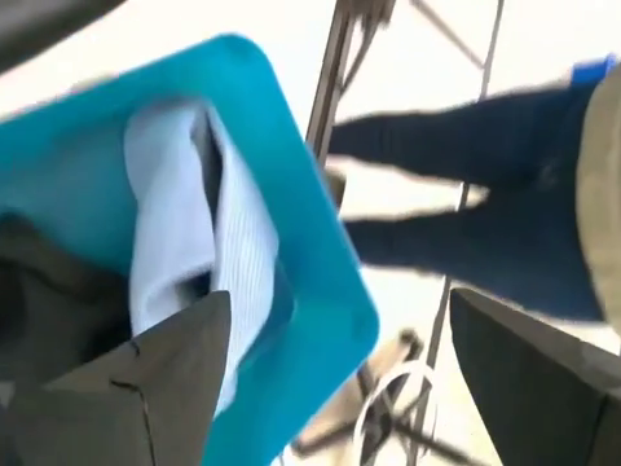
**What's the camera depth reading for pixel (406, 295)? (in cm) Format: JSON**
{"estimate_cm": 169}

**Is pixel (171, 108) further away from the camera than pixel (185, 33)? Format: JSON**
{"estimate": false}

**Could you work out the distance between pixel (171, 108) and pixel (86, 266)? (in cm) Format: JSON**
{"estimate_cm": 8}

